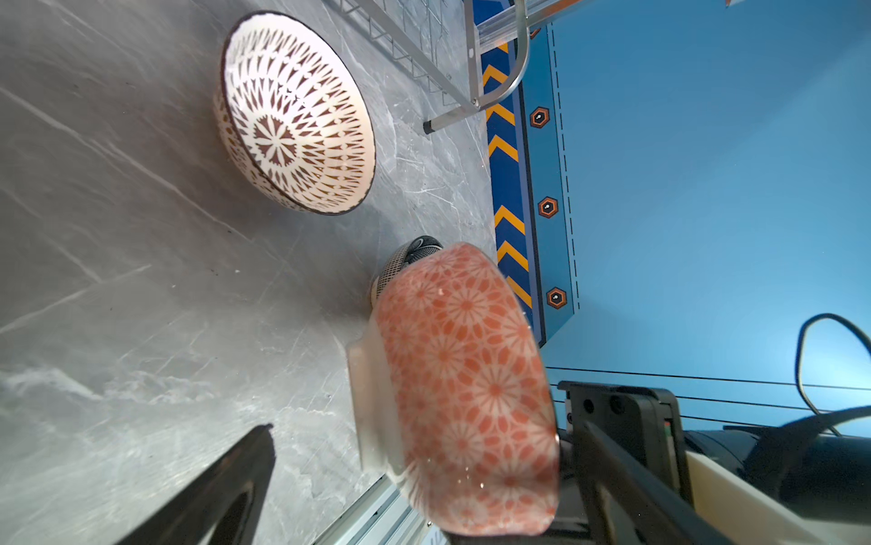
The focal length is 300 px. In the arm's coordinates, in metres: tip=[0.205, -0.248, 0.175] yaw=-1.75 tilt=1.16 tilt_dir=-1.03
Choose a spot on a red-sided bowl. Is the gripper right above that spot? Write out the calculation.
Red-sided bowl: at (467, 387)
Going straight down, the gripper lands at: (185, 391)
Error right in the image ≈ 0.005 m
Error up in the image ≈ 0.015 m
Image right, in the arm's axes = (cos(yaw), sin(yaw)) = (cos(-1.75), sin(-1.75)) = (-0.178, -0.984)
Image up, in the arm's axes = (-sin(yaw), cos(yaw)) = (0.984, -0.178)
Move = error right * image right + error up * image up = 0.005 * (-0.178, -0.984) + 0.015 * (0.984, -0.178) = (0.014, -0.008) m
Target = tip + move = (0.205, -0.248) + (0.014, -0.008) = (0.219, -0.256) m
Distance to move = sqrt(0.014^2 + (-0.008)^2) = 0.016 m
Lined up (within 0.02 m)? 0.016 < 0.02, so yes
